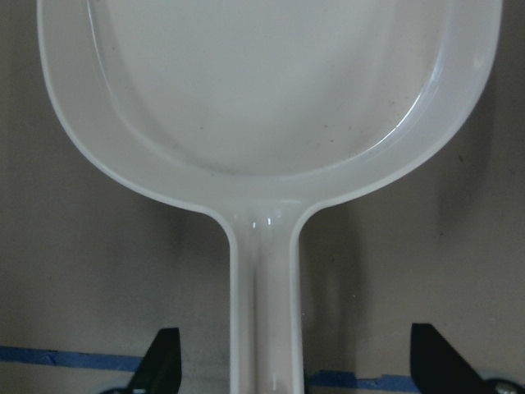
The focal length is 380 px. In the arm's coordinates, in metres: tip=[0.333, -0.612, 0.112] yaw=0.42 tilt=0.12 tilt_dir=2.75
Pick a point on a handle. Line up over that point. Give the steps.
Handle: at (268, 313)
Spot straight below the gripper: (293, 309)
Offset right in the picture ~ -0.013 m
Offset up in the picture ~ -0.003 m
Picture right, in the arm's axes = (cos(yaw), sin(yaw)) = (cos(0.42), sin(0.42)) = (0.913, 0.408)
Picture up, in the arm's axes = (-sin(yaw), cos(yaw)) = (-0.408, 0.913)
Move = offset right * picture right + offset up * picture up = -0.013 * (0.913, 0.408) + (-0.003) * (-0.408, 0.913) = (-0.011, -0.008) m
Goal = tip + move = (0.333, -0.612) + (-0.011, -0.008) = (0.322, -0.620) m
Distance to move = sqrt((-0.011)**2 + (-0.008)**2) = 0.014 m
Lined up already (within 0.02 m)? 0.014 < 0.02, so yes
